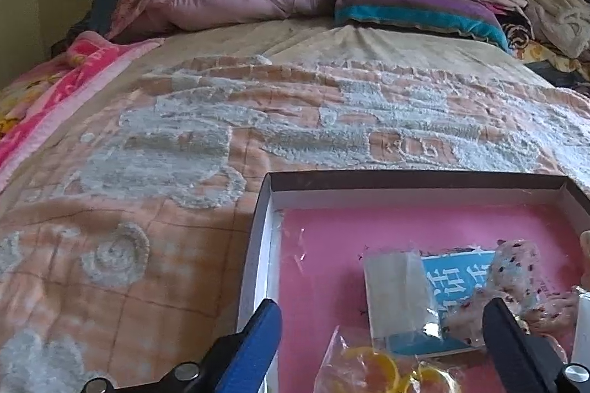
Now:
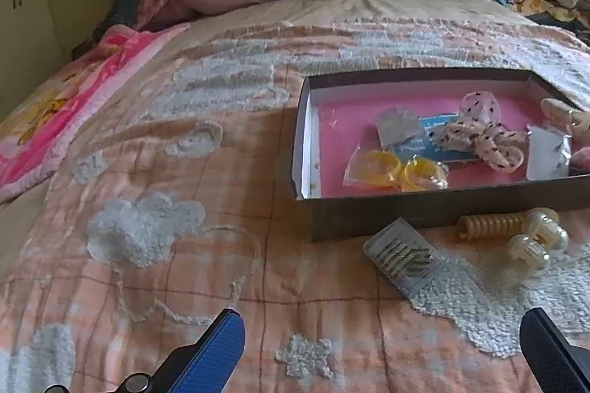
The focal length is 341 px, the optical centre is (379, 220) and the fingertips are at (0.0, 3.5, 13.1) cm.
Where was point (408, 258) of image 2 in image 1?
out of view
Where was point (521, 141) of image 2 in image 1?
[566, 323]
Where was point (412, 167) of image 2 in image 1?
[416, 388]
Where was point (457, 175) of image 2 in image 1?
[476, 379]
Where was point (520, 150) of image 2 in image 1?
[561, 333]
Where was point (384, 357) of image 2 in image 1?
out of view
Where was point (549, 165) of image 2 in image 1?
out of view
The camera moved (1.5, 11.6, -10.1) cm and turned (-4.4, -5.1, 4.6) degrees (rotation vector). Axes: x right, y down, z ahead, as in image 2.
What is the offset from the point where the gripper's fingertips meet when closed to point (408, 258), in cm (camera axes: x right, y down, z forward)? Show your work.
In image 1: out of view, so can't triangulate
Estimated depth ≈ 20.6 cm
Right of the camera = (x − centre x) × depth / focal length = (408 − 379) × 20.6 / 341 = 1.8 cm
Down from the camera = (y − centre y) × depth / focal length = (258 − 220) × 20.6 / 341 = 2.3 cm
Offset = (right, down, depth) − fingertips = (1.8, 2.3, 20.6) − (0.0, 3.5, 13.1) = (1.8, -1.2, 7.5) cm
Would closing now pinch that exact spot? no
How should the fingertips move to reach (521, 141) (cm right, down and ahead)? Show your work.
In image 1: (566, 323)
Lens distortion: too large to triangulate
Estimated depth ≈ 28.9 cm
Right of the camera ≈ 13.1 cm
Down from the camera ≈ -7.3 cm
Offset = (right, down, depth) − fingertips = (13.1, -7.3, 28.9) − (0.0, 3.5, 13.1) = (13.1, -10.8, 15.8) cm
Would closing now pinch that exact spot? no
